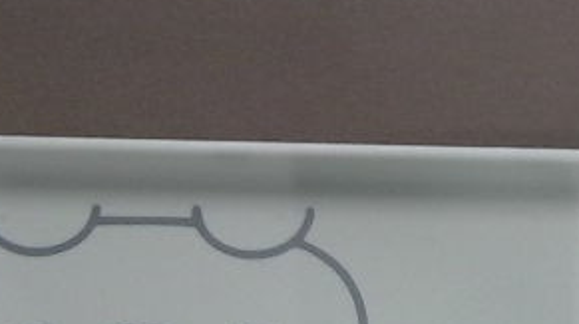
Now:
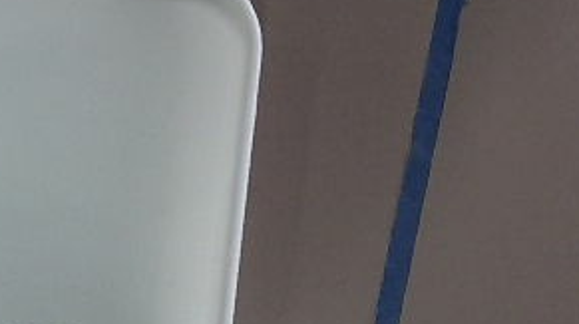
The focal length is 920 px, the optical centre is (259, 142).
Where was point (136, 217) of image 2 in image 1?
out of view
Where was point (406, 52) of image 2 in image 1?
out of view
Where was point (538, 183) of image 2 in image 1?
out of view
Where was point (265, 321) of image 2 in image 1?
out of view
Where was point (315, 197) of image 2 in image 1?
out of view
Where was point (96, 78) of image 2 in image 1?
out of view
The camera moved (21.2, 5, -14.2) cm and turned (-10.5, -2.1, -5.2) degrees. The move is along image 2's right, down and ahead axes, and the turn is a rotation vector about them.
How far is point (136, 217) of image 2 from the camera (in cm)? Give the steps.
Same point in image 1: out of view, so can't triangulate
Depth ~ 36.3 cm
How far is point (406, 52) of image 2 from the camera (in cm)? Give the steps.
Same point in image 1: out of view, so can't triangulate
Depth ~ 36.2 cm
